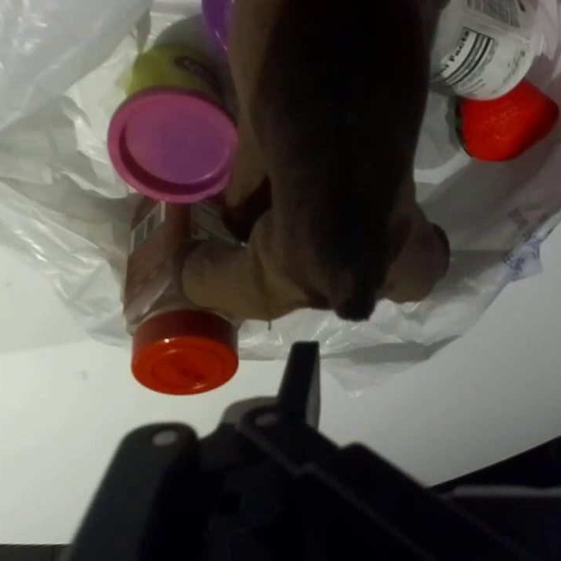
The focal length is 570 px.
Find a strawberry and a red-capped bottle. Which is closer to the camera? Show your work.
Strawberry: pixel (508, 121), depth: about 26.9 cm
Red-capped bottle: pixel (185, 363), depth: about 23.8 cm
Compare the depths: 23.8 < 26.9
Answer: red-capped bottle
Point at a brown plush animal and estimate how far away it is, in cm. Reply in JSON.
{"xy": [341, 156], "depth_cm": 12.9}
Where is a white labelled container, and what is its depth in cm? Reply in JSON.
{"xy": [489, 51], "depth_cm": 22.8}
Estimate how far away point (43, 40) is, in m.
0.198
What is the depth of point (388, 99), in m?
0.132
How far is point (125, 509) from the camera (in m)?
0.089
